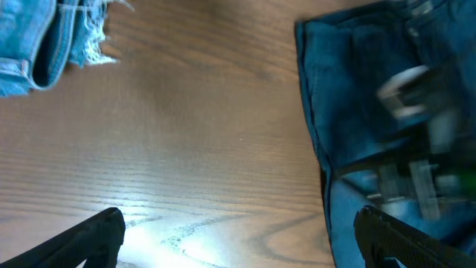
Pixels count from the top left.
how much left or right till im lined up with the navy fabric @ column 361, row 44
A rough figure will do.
Right 0.18 m

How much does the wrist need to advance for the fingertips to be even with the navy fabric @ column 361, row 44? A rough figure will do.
~0.30 m

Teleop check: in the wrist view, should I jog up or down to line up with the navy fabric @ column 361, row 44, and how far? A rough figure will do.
Up 0.04 m

